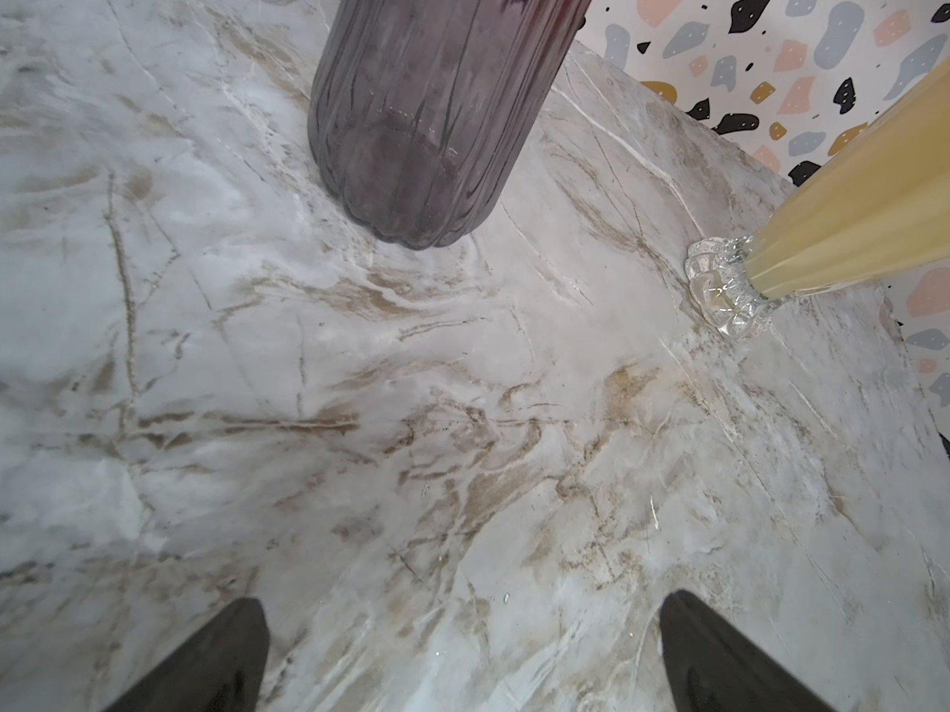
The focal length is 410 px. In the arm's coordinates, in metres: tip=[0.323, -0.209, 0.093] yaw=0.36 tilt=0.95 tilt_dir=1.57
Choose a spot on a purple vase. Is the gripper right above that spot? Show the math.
Purple vase: pixel (434, 77)
Where the gripper would land: (368, 594)
Offset right in the picture ≈ -0.012 m (measured parallel to the ground, though from here the point appears right of the landing spot)
Offset up in the picture ≈ 0.170 m
Picture right, in the arm's axes = (cos(yaw), sin(yaw)) = (cos(0.36), sin(0.36)) = (0.936, 0.352)
Picture up, in the arm's axes = (-sin(yaw), cos(yaw)) = (-0.352, 0.936)
Move = offset right × picture right + offset up × picture up = -0.012 × (0.936, 0.352) + 0.170 × (-0.352, 0.936) = (-0.071, 0.155) m
Goal = tip + move = (0.323, -0.209) + (-0.071, 0.155) = (0.252, -0.054) m
Length of the move = √((-0.071)² + 0.155²) = 0.170 m
Lined up (within 0.02 m)? 0.170 ≥ 0.02, so no
